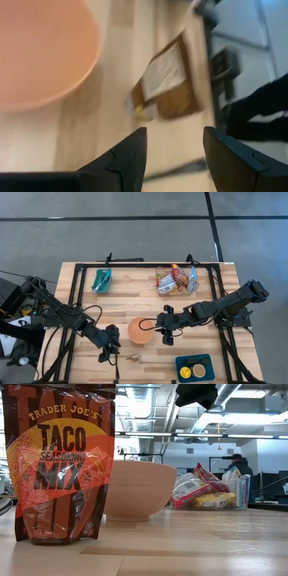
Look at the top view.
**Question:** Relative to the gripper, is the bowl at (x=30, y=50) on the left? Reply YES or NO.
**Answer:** YES

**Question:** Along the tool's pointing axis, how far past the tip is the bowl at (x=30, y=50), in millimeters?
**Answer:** 131

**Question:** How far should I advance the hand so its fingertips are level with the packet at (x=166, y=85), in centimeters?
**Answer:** 9.6

